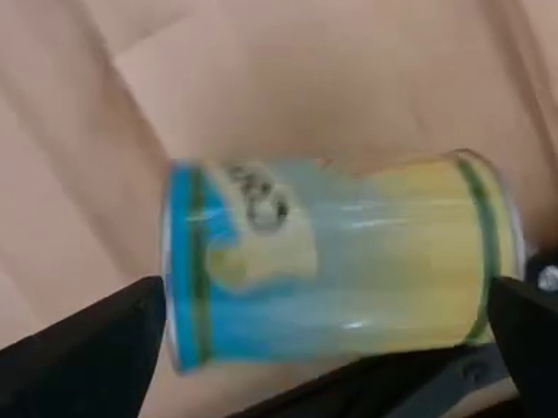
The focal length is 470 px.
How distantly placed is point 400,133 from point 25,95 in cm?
14.7

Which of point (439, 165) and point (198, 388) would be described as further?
point (198, 388)

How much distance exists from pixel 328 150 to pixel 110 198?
0.091 metres

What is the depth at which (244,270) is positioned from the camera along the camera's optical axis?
0.113m

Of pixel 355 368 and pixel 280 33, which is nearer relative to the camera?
pixel 280 33

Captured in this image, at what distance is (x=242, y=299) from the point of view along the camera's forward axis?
0.371 feet

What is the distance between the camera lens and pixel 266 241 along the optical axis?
0.376 ft

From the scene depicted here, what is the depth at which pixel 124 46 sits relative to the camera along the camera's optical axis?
0.579ft

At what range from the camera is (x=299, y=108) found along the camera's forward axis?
0.183m

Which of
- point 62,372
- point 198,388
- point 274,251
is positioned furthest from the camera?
point 198,388

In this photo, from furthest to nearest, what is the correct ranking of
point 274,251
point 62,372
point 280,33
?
point 280,33
point 274,251
point 62,372

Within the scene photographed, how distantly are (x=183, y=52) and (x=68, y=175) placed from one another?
6.9 centimetres

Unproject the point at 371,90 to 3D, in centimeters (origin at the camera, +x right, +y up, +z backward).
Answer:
(3.6, 4.6, -18.0)

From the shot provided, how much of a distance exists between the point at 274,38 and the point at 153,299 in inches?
4.54

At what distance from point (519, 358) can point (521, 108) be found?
122 millimetres

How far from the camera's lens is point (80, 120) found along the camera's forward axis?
18.5 centimetres

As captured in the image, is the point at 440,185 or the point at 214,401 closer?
the point at 440,185

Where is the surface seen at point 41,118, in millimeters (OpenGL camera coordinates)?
(-93, 35, -185)

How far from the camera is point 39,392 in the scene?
61 mm

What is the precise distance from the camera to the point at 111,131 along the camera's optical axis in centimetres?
18.6

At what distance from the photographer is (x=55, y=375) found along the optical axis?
6.5 cm

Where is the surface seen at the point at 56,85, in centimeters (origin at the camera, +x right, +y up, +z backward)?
(-8.5, 4.7, -18.1)

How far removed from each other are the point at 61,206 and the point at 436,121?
0.513 feet
